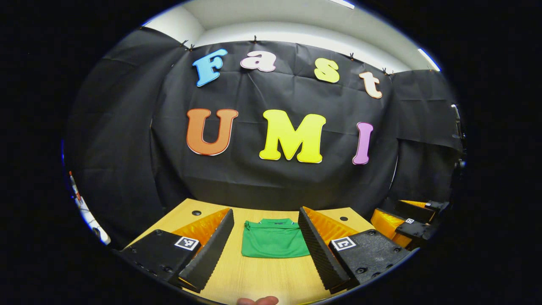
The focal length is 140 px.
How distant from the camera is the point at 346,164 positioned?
0.66m

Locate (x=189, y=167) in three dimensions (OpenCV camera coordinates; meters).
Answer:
(-0.424, 0.075, 0.639)

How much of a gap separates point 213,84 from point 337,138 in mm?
752

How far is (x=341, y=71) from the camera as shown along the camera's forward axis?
596mm

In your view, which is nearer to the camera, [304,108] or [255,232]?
[255,232]

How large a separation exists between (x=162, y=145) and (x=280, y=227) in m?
0.77

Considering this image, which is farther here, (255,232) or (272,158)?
(272,158)

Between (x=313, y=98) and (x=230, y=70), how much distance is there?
1.617 ft

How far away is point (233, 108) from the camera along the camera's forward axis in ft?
2.06

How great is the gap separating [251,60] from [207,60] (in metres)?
0.30

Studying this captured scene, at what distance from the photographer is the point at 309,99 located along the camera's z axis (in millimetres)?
617

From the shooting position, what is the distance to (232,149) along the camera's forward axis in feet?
2.12

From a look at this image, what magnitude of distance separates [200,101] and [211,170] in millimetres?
425

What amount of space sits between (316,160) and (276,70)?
0.59 meters

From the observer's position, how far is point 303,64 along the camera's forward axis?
0.59 meters

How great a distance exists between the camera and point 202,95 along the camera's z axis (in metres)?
0.61

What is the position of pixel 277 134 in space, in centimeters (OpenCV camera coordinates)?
(4.3, -11.1, 63.1)

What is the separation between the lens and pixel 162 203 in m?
0.64

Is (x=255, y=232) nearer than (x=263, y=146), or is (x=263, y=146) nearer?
(x=255, y=232)

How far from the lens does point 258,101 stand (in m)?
0.62

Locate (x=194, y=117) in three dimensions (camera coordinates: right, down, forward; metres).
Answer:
(-0.397, -0.222, 0.618)
